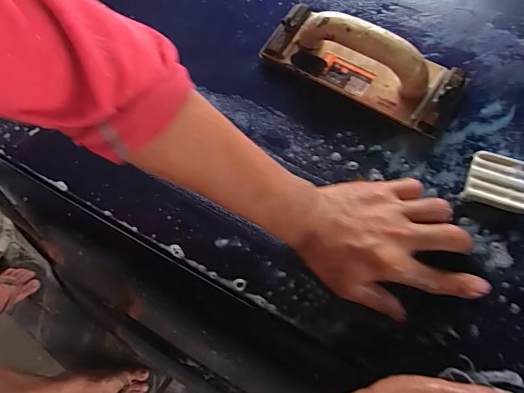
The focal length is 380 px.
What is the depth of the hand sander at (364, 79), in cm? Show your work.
Opposite edges: (278, 24), (456, 110)
Physical size ≈ 22.0 cm
Size in pixels = √((456 - 278)² + (110 - 24)²) = 198 px
Depth = focal length · physical size / size in pixels = 380 · 22.0 / 198 = 42.2 cm
